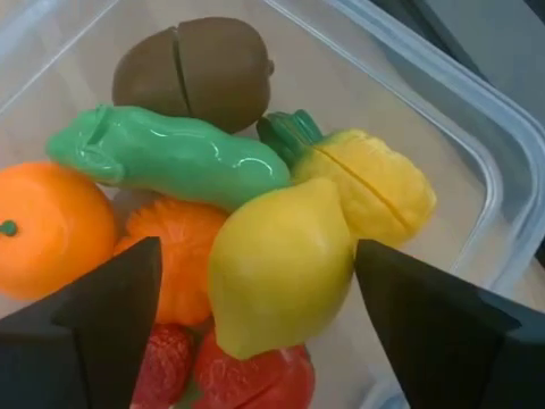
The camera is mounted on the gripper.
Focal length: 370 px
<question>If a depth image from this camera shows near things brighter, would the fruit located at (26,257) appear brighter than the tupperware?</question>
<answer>yes</answer>
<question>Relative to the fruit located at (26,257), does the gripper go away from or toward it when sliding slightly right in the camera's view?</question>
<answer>away from</answer>
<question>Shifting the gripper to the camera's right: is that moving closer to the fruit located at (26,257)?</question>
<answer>no</answer>
